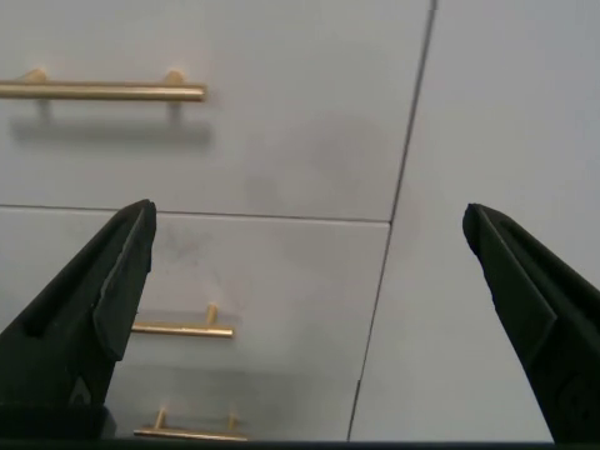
Prompt: depth check: point (399, 54) vs point (413, 414), which is farther
Response: Looks like point (413, 414).

Prompt: depth check: point (98, 124) vs point (175, 256), which is farther
Response: Looks like point (175, 256).

Prompt: depth check: point (401, 178) vs point (583, 344), which is farther
Response: Looks like point (401, 178).

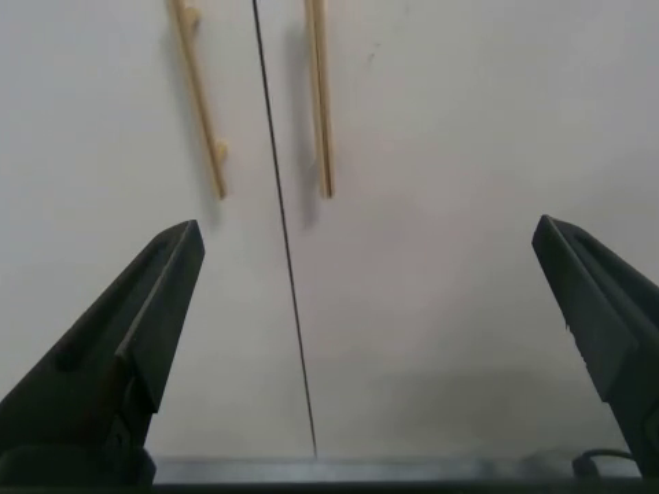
Prompt: depth check: point (389, 303) vs point (179, 45), which is farther
Response: Looks like point (389, 303).

Prompt: depth check: point (504, 83) vs point (466, 376), which is farther
Response: Looks like point (466, 376).

Prompt: depth check: point (591, 147) vs point (402, 251), which is farther
Response: Looks like point (402, 251).

